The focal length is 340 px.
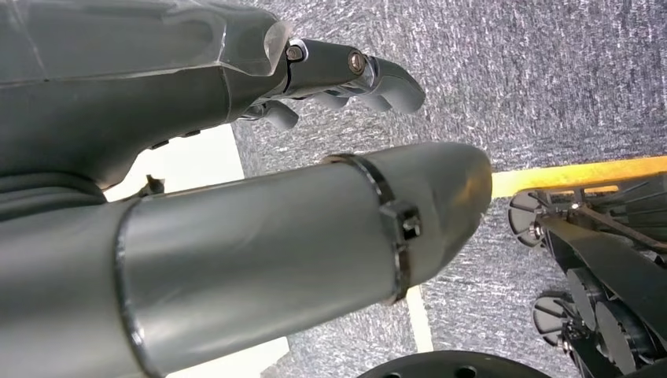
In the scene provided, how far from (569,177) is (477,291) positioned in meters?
0.273

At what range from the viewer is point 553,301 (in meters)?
0.555

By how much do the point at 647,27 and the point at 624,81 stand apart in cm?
6.3

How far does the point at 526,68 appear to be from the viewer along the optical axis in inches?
19.89

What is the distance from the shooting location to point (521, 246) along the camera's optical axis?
577mm

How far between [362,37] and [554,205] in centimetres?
46.2

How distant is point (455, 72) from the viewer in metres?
0.575

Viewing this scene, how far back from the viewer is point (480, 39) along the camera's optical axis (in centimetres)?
53.6

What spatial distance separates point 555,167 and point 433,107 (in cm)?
22.1

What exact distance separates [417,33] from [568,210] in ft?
1.253

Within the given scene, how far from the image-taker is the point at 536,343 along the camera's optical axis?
601 millimetres

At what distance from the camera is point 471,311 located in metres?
0.670

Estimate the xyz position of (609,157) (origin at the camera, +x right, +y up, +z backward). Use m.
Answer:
(0.379, 0.048, -0.464)

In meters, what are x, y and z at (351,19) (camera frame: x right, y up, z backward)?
(0.030, 0.350, -0.683)

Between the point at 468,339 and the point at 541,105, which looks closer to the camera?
the point at 541,105

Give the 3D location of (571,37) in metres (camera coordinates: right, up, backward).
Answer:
(0.324, 0.214, -0.462)

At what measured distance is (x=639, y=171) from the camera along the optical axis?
44.6cm

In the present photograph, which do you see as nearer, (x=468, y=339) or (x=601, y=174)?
(x=601, y=174)

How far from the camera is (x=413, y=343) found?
2.684ft

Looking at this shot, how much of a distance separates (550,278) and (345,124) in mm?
489
